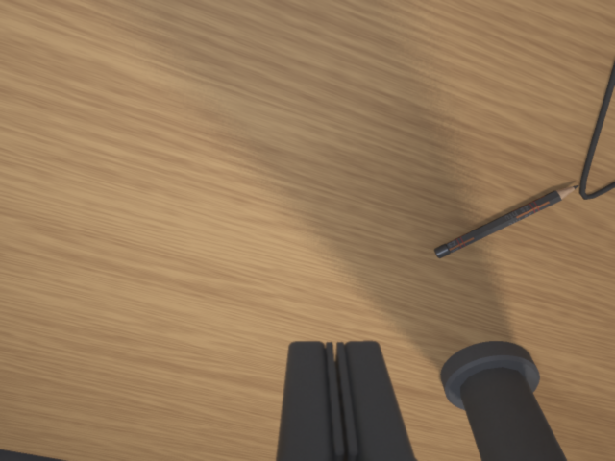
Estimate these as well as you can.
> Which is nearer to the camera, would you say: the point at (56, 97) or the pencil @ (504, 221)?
The point at (56, 97)
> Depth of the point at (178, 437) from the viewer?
48.9 cm
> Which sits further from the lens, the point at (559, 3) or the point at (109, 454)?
The point at (109, 454)
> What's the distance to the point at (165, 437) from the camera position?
49.0 cm
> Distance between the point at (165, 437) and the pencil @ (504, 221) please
44.5 cm
